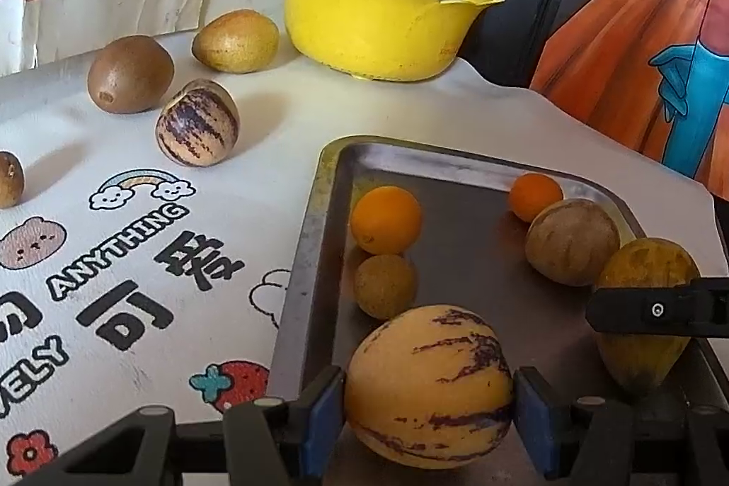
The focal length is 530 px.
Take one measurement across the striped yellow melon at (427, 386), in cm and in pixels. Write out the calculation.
Real span ≈ 4.6 cm
Endpoints: (424, 305), (432, 469)
Span in the image = √((432 - 424)² + (469 - 305)²) = 164 px
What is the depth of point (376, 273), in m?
0.216
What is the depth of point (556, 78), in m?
0.772
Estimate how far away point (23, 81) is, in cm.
25.5
